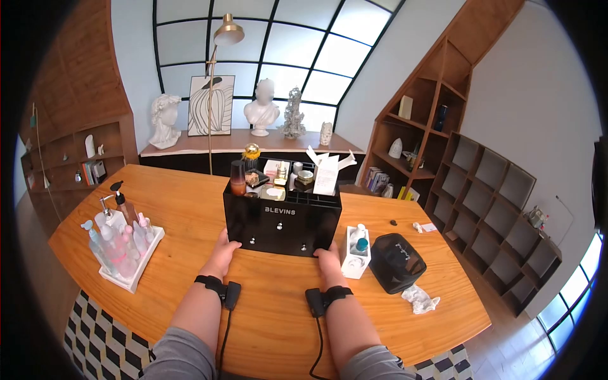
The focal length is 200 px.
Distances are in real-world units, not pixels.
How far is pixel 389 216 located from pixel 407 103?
1578 mm

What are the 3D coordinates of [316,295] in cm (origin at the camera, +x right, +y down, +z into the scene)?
(1.1, 25.1, 39.3)

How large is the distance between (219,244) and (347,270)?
1.124 feet

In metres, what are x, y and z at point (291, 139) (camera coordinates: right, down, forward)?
(-0.248, -0.568, 2.372)

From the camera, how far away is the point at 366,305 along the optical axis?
0.43 m

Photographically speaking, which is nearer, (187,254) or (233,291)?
(233,291)

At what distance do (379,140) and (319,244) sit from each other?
2.00m

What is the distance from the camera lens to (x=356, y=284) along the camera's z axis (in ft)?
1.59

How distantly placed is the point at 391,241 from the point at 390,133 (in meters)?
1.99

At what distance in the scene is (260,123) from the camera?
221.0 cm

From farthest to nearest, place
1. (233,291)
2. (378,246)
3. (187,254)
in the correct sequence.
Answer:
1. (378,246)
2. (187,254)
3. (233,291)

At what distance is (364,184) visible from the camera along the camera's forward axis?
2.55m

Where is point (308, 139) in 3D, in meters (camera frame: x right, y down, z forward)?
(-0.035, -0.556, 2.346)

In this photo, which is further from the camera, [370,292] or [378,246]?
[378,246]

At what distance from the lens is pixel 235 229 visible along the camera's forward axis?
0.52m

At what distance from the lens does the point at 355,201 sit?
0.87 metres

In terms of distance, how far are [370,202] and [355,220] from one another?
0.576 feet

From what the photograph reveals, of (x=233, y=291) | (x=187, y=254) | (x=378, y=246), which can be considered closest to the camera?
(x=233, y=291)

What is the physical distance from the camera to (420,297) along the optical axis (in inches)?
17.48

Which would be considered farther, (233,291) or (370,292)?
(370,292)

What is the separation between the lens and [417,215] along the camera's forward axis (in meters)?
0.86

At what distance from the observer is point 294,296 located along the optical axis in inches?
16.42

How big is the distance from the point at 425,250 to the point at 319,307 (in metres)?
0.50
